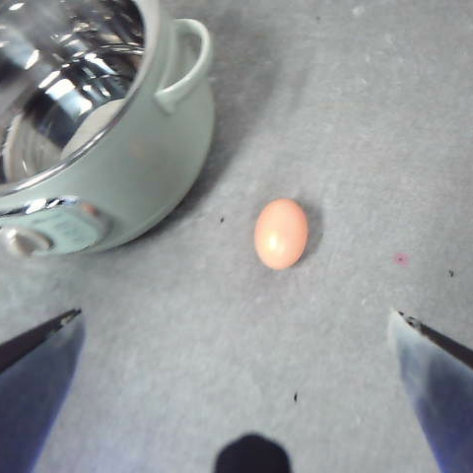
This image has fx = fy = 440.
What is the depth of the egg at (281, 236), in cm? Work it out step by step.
Real size ≈ 5.7 cm
Edge pixels: (281, 198), (281, 269)
Apparent size = 269 − 198 = 71 px
Distance = focal length × real size / apparent size = 440 × 5.7 / 71 = 35.3 cm
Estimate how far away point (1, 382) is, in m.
0.087
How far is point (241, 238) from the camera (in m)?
0.392
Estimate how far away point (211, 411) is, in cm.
34.6
